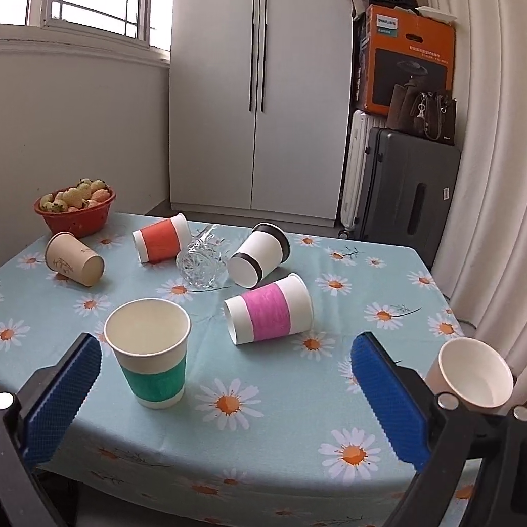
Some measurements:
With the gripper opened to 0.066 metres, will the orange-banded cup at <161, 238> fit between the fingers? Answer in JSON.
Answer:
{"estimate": false}
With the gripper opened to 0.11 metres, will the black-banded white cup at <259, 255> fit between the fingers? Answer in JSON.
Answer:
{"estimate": true}
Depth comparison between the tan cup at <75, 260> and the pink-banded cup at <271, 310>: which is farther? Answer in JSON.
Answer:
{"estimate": "tan cup"}
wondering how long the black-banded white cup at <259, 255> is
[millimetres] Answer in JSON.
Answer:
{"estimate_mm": 112}
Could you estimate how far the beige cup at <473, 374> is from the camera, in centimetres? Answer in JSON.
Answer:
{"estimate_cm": 23.6}
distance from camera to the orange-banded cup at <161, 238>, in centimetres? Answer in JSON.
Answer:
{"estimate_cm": 50.8}
